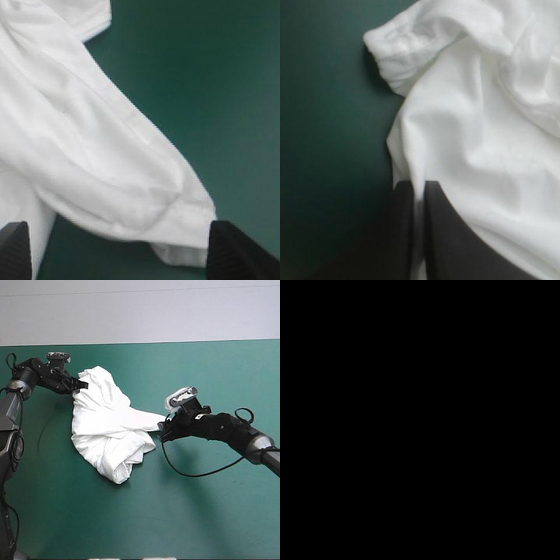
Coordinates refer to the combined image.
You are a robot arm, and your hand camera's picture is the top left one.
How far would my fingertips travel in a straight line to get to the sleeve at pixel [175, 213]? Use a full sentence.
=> The distance from the fingertips to the sleeve at pixel [175, 213] is 0.091 m.
